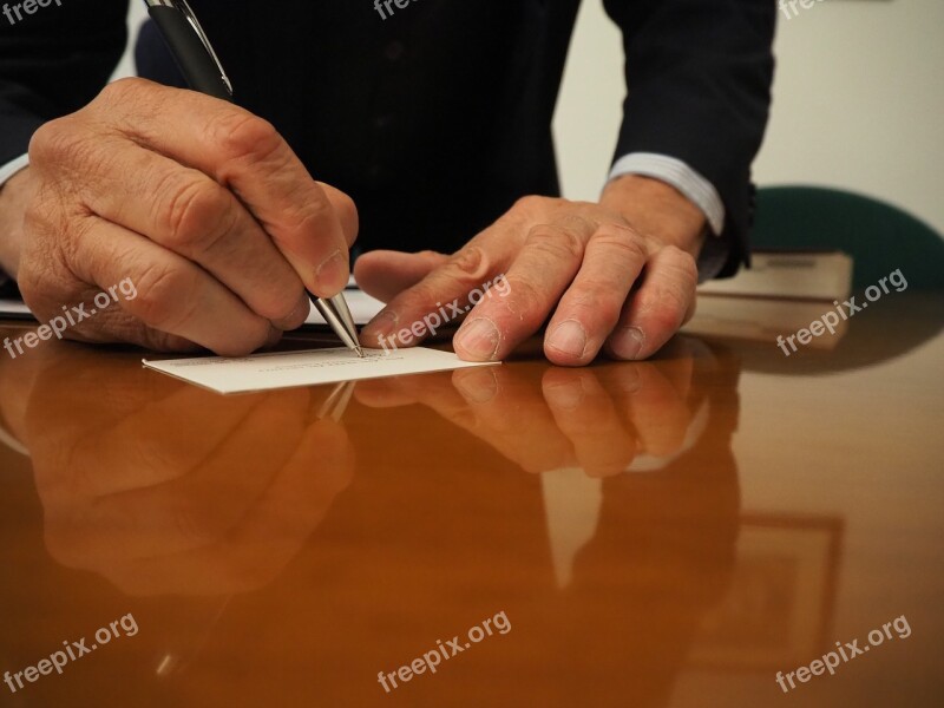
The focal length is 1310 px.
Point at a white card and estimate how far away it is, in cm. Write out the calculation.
Position in the image: (306, 368)
Edges: (146, 365), (486, 365)
Span in the image = 486 - 146 = 340 px
Physical span ≈ 10.3 cm
Distance = focal length * physical span / span in the image = 1310 * 10.3 / 340 = 39.7 cm
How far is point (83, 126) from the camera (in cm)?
42.0
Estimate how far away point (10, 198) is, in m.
0.496
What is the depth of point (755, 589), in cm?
24.2
